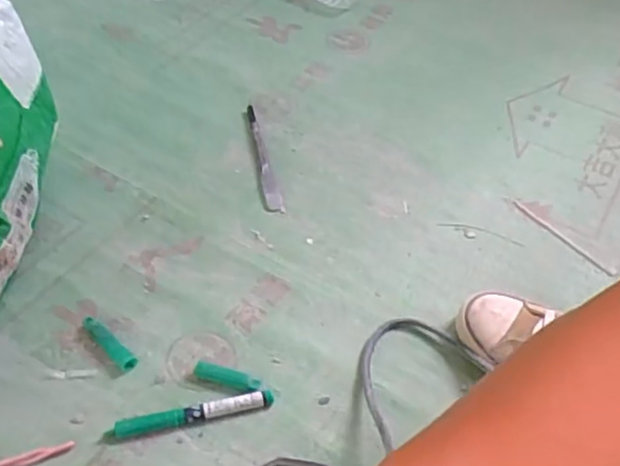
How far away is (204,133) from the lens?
0.90 metres

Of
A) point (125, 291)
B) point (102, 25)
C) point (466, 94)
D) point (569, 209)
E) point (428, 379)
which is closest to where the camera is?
point (428, 379)

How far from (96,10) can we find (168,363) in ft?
2.29

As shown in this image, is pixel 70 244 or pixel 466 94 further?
pixel 466 94

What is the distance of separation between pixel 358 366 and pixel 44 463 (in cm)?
30.5

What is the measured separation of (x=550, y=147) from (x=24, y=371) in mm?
712

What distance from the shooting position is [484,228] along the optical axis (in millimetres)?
800

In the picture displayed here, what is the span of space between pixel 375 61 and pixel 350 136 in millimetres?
189

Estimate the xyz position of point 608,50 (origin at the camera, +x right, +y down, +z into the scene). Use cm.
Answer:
(47.6, -29.1, 105.4)

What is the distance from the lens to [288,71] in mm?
1006

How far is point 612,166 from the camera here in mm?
882

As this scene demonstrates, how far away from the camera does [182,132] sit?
35.21 inches

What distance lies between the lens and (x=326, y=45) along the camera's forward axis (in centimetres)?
104.3

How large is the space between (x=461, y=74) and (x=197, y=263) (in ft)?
1.73

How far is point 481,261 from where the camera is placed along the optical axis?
30.39 inches

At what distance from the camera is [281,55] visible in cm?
103.4

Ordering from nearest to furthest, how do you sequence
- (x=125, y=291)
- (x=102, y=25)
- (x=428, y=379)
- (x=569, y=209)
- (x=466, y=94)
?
(x=428, y=379) < (x=125, y=291) < (x=569, y=209) < (x=466, y=94) < (x=102, y=25)

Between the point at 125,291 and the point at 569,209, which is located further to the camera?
the point at 569,209

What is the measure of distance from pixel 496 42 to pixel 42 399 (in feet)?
2.73

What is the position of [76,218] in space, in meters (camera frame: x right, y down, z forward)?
(-0.280, -0.018, 0.793)

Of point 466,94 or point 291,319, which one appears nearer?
point 291,319

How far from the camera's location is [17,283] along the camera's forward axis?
0.72 metres

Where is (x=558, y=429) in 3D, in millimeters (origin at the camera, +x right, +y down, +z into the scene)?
(112, 89, 298)
